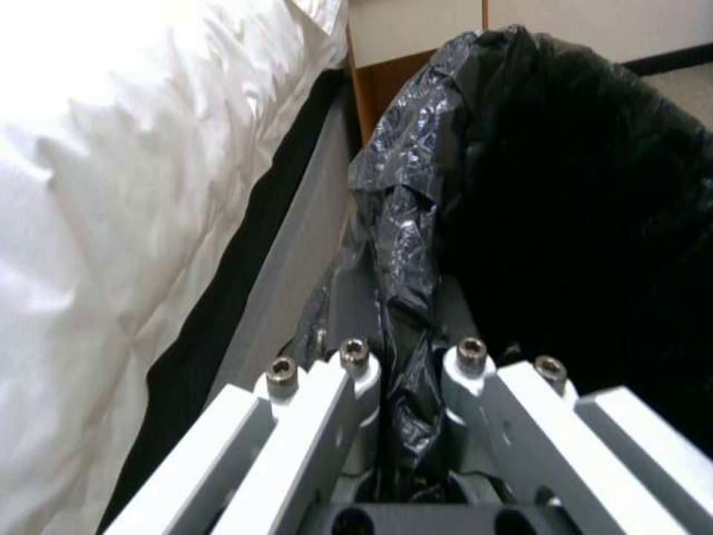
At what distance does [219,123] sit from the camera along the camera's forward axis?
0.458 metres

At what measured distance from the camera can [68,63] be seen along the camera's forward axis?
29.8cm

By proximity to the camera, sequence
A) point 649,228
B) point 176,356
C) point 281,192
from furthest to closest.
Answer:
point 281,192 → point 176,356 → point 649,228

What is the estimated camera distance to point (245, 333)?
0.579 meters

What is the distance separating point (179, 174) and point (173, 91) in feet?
0.233

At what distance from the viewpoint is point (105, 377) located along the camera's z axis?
0.290 m

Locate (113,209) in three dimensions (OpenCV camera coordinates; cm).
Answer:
(-20.6, -3.6, 30.6)

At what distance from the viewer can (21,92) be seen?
0.860 feet

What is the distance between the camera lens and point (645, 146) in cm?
16.8

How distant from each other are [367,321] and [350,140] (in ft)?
3.837

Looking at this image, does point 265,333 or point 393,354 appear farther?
point 265,333

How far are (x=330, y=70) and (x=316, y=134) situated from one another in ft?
0.843

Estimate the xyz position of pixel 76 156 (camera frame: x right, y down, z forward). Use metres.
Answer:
(-0.219, -0.064, 0.282)

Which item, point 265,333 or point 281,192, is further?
point 281,192

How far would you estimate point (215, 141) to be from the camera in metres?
0.446

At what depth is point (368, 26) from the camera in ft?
3.375

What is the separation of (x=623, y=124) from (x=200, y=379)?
0.489 meters

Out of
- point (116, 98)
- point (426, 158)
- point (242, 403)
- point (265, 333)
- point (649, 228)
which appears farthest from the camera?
point (265, 333)

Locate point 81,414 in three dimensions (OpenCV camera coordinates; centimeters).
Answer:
(-20.3, 8.3, 26.5)

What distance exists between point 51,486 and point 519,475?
30.4cm

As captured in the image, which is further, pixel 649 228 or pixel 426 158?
pixel 649 228

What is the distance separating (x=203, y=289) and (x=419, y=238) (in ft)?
1.262

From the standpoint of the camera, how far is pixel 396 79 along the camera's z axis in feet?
4.024
